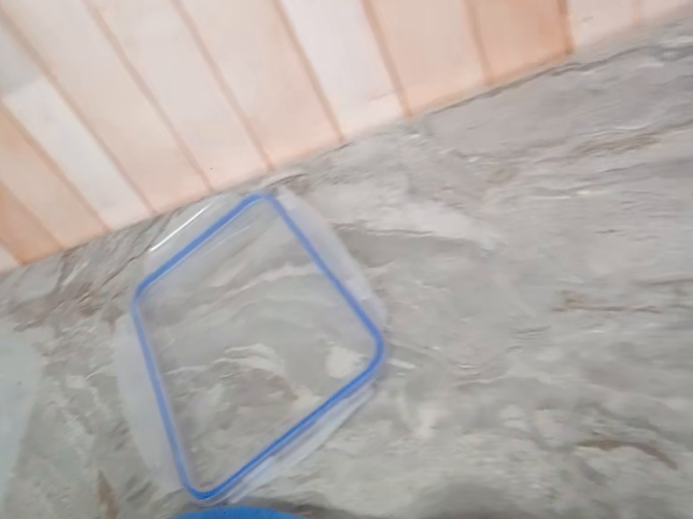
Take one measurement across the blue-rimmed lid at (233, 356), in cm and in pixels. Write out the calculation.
Real size ≈ 17.6 cm
Edge pixels: (159, 413), (355, 264)
Size in pixels = √((355 − 159)² + (413 − 264)²) = 246 px
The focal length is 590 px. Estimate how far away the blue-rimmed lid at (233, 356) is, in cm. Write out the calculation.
Depth = focal length × real size ÷ size in pixels = 590 × 17.6 ÷ 246 = 42.2 cm
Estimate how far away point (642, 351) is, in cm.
29.6
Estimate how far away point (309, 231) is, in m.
0.47
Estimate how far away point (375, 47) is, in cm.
49.4
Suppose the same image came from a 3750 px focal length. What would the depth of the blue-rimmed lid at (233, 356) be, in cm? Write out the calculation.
Depth = focal length × real size ÷ size in pixels = 3750 × 17.6 ÷ 246 = 268.3 cm
